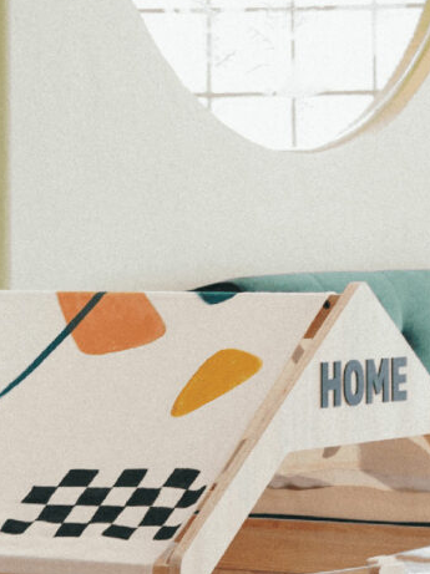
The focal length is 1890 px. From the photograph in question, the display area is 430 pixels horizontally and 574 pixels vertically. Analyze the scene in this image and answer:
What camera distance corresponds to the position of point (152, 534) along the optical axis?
7.18 ft

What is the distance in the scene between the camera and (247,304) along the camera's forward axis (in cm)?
246

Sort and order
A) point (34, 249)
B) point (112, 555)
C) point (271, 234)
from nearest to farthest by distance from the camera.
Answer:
point (112, 555), point (34, 249), point (271, 234)

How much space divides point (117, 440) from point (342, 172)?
1606mm

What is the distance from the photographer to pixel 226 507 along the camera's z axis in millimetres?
2201

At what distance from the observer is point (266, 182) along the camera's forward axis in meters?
3.63

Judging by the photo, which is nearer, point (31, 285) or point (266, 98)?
point (31, 285)

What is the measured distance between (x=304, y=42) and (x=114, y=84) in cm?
87

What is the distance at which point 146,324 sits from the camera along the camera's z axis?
2.48 meters

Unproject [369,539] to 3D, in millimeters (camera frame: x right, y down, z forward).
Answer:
(220, 360, 2685)

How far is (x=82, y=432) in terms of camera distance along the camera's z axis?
2411 millimetres

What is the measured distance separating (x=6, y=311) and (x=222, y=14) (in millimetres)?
1362

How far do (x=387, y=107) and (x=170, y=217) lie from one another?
0.92m

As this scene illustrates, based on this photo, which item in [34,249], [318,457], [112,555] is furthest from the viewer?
[34,249]

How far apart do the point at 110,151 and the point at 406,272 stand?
0.70 m

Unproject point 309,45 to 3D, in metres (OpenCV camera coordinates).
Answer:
(0.20, -0.51, 4.04)

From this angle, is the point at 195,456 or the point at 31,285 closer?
the point at 195,456

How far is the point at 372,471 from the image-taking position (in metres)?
2.64

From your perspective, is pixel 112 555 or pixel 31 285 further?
pixel 31 285

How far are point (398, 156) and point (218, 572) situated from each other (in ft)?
5.34

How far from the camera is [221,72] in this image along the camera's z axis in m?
3.81

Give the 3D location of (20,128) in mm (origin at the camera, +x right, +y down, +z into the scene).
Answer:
(-311, -253, 3035)

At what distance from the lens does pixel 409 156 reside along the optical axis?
13.4ft
